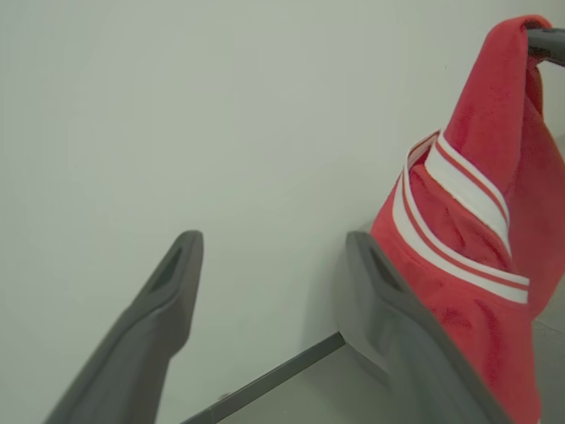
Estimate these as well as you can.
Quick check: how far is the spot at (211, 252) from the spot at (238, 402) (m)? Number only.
0.329

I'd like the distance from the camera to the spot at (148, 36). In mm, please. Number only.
455

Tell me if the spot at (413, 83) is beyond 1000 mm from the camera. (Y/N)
N.

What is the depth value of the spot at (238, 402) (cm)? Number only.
73.1

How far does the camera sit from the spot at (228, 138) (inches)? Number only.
22.2

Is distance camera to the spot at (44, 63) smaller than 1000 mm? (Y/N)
Y.

